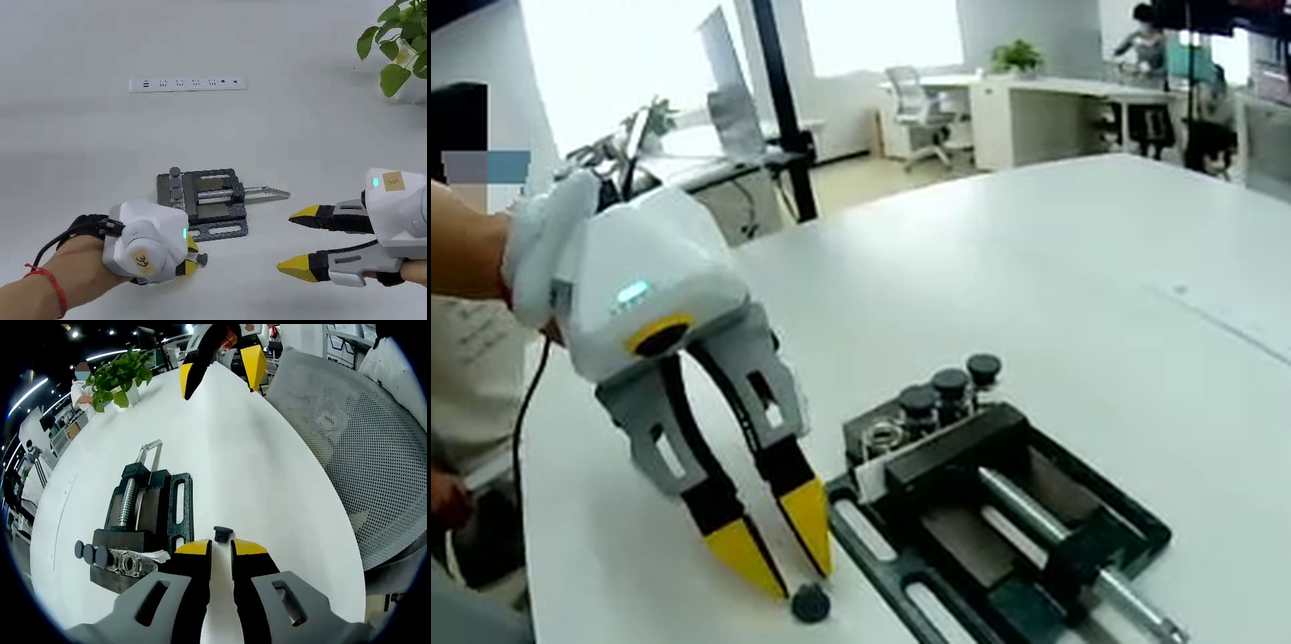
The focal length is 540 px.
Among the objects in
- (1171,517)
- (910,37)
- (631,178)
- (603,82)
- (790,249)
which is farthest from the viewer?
(910,37)

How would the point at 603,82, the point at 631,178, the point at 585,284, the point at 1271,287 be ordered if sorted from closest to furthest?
the point at 585,284, the point at 1271,287, the point at 631,178, the point at 603,82

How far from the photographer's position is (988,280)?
53.2cm

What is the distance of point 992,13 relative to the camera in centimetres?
485.4

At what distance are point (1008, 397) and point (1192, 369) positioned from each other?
15.5 cm

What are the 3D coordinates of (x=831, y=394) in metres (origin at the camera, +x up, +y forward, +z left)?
(-0.053, 0.395, 0.021)

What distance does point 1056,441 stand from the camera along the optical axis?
0.316 meters

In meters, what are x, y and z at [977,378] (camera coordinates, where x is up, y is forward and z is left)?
(-0.029, 0.282, -0.062)

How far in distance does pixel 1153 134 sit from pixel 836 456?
14.607 feet

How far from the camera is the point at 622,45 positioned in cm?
363.7

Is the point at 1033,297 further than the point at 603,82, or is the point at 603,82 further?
the point at 603,82

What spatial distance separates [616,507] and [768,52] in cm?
83.3

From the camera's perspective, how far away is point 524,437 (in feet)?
1.368

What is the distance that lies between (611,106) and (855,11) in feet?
7.382

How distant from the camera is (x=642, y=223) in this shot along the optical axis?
0.616ft

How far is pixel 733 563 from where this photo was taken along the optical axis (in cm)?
22.8

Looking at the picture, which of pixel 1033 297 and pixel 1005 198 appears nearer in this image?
pixel 1033 297

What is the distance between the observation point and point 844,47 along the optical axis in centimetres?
454.5

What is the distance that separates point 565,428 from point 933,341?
1.068 feet

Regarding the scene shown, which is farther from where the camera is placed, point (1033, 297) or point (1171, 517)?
point (1033, 297)

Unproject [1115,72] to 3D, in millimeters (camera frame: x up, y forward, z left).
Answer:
(2346, 4085, -2160)

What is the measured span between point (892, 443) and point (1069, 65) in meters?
6.326

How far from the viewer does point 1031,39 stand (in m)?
5.088
